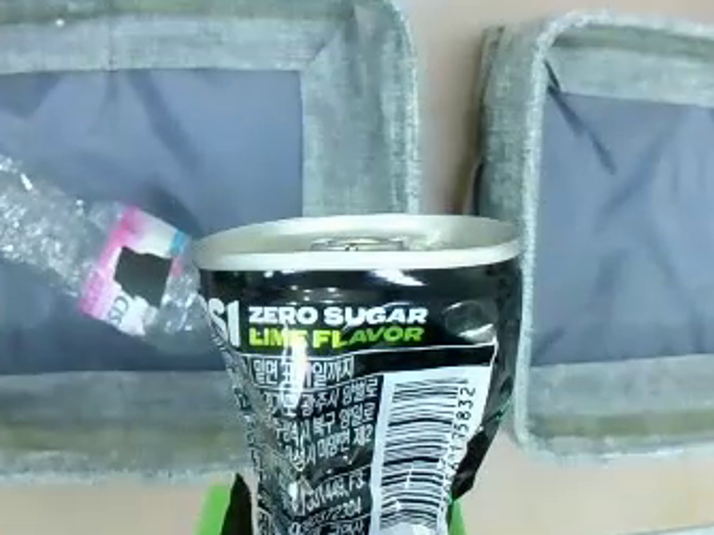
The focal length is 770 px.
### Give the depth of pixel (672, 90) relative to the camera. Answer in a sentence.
Along the camera's viewing axis, pixel (672, 90) is 430 mm out.

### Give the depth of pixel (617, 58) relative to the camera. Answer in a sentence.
Along the camera's viewing axis, pixel (617, 58) is 415 mm out.

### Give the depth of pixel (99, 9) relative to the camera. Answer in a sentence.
Along the camera's viewing axis, pixel (99, 9) is 353 mm out.

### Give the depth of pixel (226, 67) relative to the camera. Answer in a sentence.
Along the camera's viewing axis, pixel (226, 67) is 388 mm out.

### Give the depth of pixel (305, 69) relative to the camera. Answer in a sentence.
Along the camera's viewing axis, pixel (305, 69) is 394 mm out.

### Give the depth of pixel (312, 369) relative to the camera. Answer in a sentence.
Along the camera's viewing axis, pixel (312, 369) is 107 mm out.

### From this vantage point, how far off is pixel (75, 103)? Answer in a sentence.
Measured from the camera, pixel (75, 103) is 377 mm away.

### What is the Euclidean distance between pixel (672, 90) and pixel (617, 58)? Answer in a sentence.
In the real scene, pixel (672, 90) and pixel (617, 58) are separated by 45 mm, point to point.

